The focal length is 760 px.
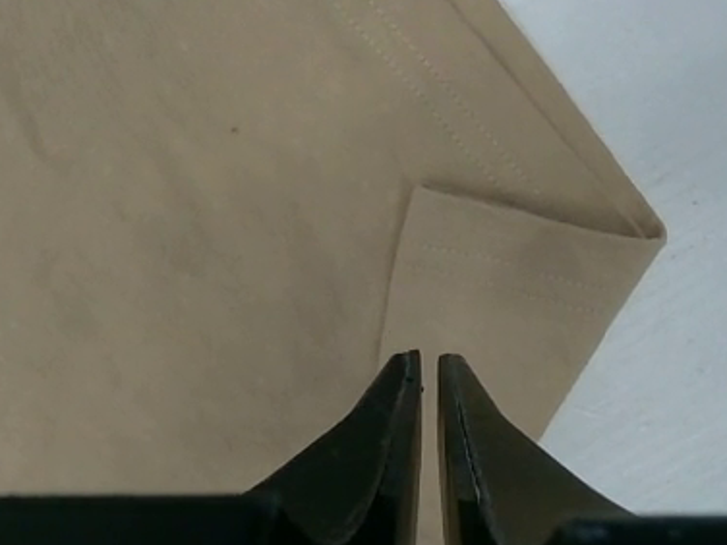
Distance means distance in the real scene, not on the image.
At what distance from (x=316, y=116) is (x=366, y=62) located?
0.73 inches

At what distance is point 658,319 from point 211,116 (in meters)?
0.132

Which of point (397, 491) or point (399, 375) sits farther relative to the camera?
point (399, 375)

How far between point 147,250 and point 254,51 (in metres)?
0.058

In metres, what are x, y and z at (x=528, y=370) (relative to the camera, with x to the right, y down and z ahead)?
(0.046, 0.027, 0.209)

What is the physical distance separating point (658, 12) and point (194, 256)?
13.6 cm

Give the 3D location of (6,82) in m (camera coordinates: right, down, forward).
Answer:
(-0.087, -0.047, 0.194)

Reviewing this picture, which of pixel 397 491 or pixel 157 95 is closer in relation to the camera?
pixel 397 491

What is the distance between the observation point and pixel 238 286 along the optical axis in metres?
0.204

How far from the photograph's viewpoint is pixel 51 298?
205 mm

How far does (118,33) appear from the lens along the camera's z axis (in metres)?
0.192

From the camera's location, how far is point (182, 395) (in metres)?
0.210

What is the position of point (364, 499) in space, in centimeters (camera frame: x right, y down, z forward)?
(0.0, 2.3, 7.8)

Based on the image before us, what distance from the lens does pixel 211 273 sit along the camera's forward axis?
204 millimetres

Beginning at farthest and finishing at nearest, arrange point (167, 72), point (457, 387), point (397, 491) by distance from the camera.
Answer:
point (167, 72), point (457, 387), point (397, 491)

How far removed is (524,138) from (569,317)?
2.00 inches

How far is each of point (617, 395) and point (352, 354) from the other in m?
0.076

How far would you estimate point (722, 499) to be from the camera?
0.217 metres

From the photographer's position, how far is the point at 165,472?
0.215m

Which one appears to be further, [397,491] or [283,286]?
[283,286]

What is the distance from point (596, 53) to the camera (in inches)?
7.55

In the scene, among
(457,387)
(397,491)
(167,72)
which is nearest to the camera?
(397,491)

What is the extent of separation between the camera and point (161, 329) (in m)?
0.207
